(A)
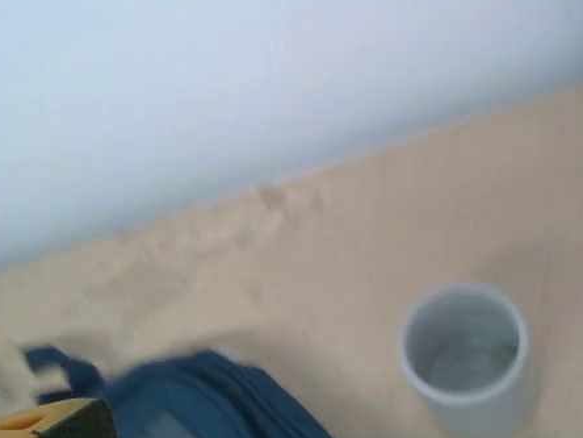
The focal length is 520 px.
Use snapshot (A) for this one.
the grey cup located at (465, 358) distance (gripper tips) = 258 mm
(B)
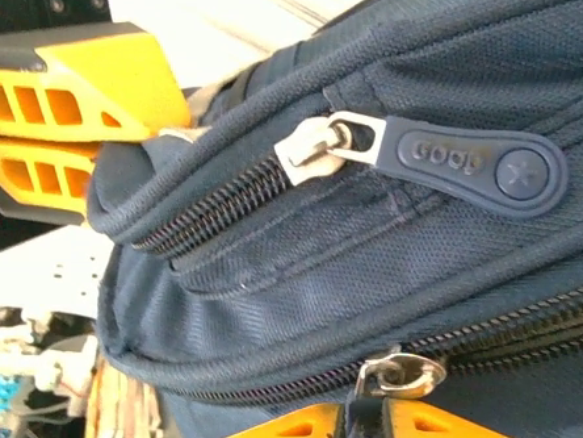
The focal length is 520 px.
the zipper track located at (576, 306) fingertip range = 46 mm
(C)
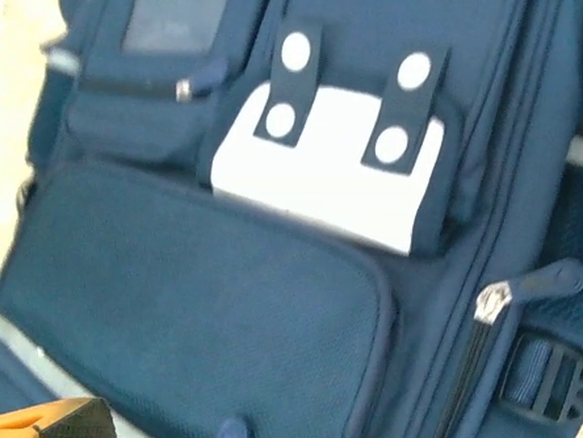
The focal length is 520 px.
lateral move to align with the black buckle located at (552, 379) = Right 70 mm
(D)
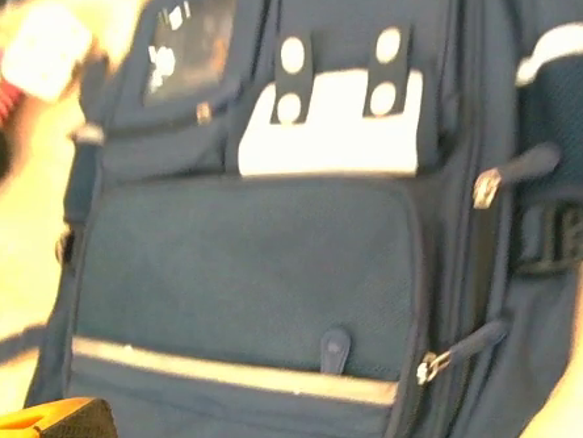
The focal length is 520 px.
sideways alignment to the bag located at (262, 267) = Left 55 mm
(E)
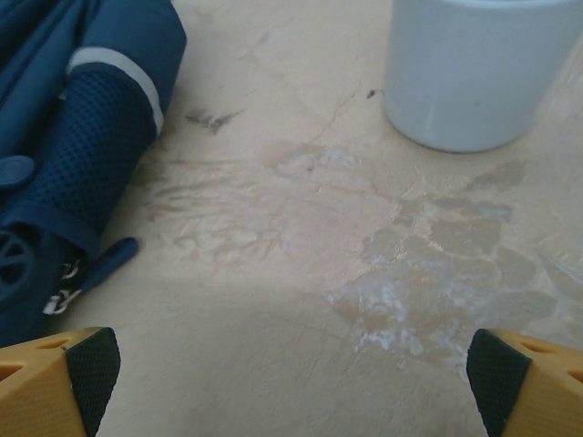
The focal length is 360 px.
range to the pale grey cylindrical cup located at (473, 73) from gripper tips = 125 mm
